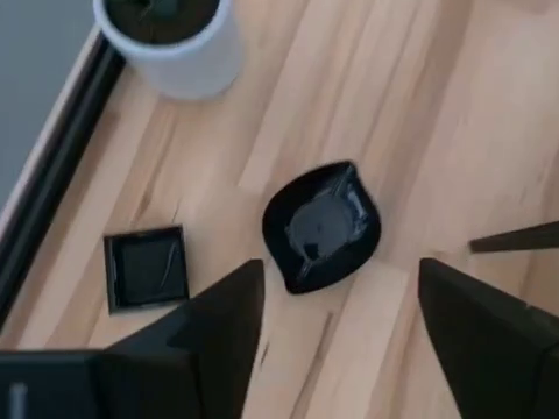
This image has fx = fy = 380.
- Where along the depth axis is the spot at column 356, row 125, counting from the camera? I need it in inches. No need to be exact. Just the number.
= 13
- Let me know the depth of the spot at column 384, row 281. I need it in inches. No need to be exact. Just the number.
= 12
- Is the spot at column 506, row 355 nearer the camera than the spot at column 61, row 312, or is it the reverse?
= spot at column 506, row 355
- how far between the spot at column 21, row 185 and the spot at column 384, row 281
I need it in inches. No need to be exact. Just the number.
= 12
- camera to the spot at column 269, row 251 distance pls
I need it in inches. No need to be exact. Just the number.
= 11
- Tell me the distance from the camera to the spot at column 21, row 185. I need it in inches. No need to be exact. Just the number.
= 12
